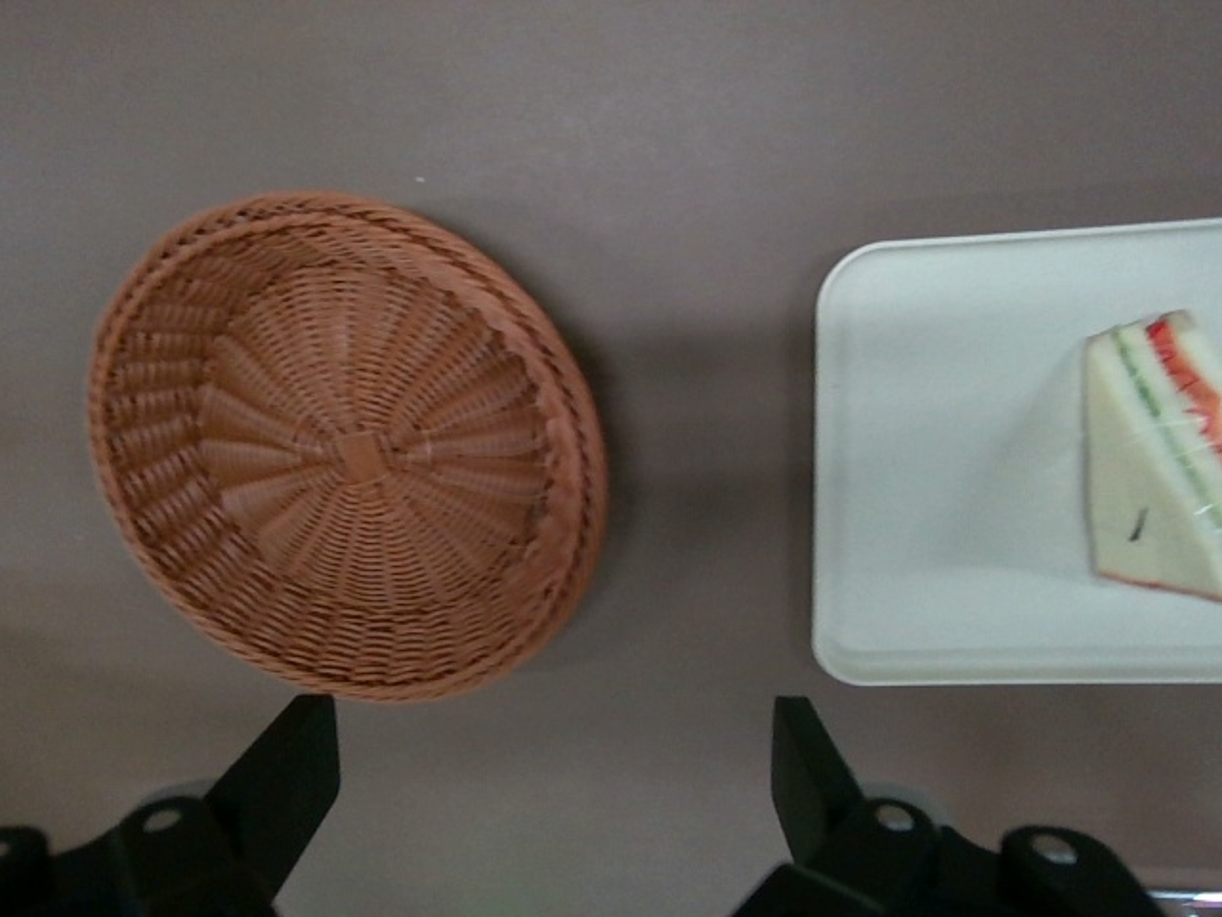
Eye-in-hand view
Side to side, the width of the basket is about 288 mm.
The z-distance from the camera to the tray is 436 mm.
The basket sits 445 mm from the camera.
